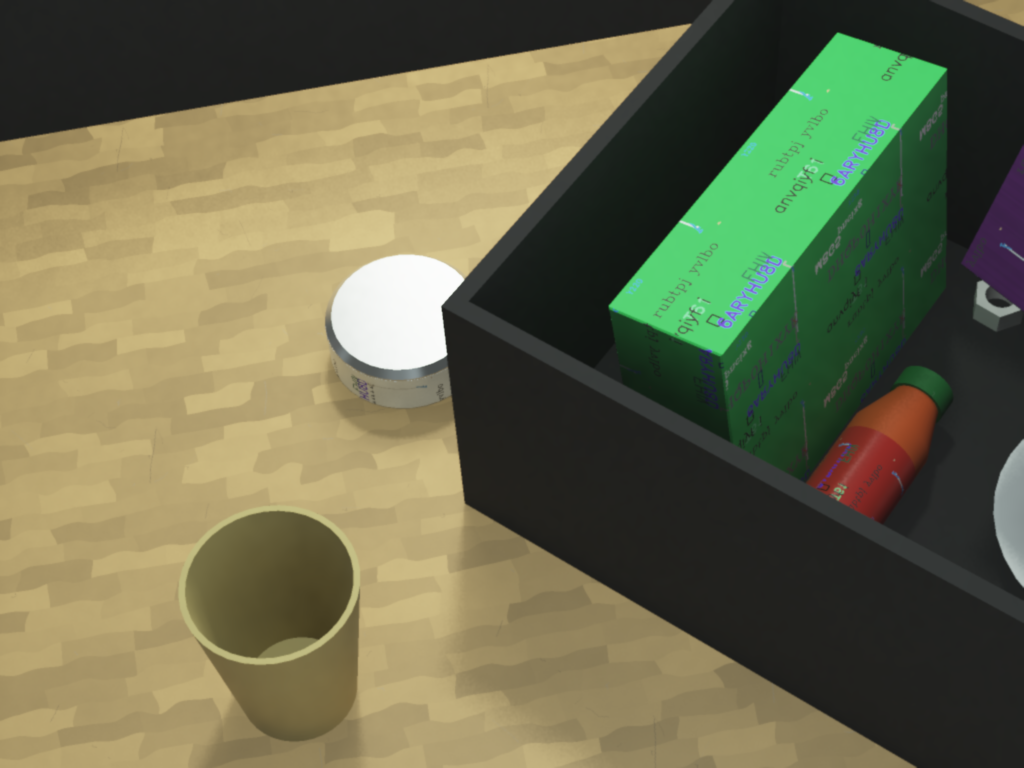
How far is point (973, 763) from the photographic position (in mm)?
949

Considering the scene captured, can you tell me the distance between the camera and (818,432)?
1.059m

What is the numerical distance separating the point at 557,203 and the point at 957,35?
233mm

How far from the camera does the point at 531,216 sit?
973 millimetres

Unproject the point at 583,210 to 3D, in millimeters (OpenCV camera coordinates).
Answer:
(35, -84, 1010)

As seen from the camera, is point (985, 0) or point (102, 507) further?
point (985, 0)

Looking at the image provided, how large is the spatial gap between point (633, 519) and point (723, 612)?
64 millimetres

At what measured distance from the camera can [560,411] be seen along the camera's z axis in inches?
37.31

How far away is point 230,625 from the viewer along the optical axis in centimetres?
99.9

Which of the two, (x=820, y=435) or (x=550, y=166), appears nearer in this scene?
(x=820, y=435)

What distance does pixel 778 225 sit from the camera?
96.6 centimetres

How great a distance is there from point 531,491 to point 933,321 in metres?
0.261

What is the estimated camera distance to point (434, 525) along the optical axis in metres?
1.077

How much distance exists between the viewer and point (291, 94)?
4.127 ft

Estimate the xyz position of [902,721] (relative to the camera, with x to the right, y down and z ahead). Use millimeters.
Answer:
(181, 157, 962)

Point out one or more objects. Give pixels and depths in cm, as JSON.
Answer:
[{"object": "box", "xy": [799, 261], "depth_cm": 95.4}, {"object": "nut", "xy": [992, 312], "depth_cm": 111.9}]

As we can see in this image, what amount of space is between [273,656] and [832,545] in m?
0.302

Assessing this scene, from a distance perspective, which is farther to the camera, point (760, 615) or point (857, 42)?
point (857, 42)
